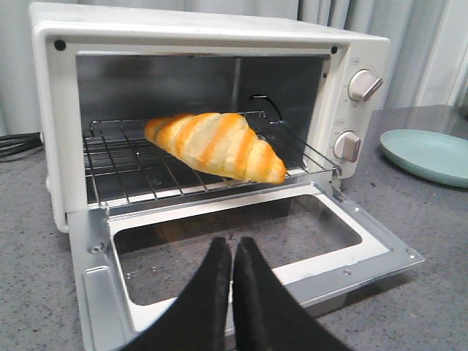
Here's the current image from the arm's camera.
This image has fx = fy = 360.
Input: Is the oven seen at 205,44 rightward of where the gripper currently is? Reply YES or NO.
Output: NO
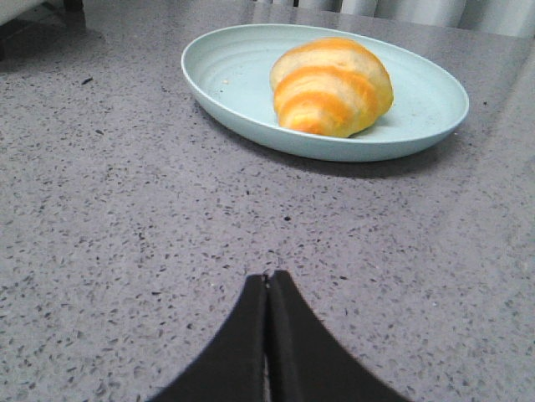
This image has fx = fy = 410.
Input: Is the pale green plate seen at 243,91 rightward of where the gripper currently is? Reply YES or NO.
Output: NO
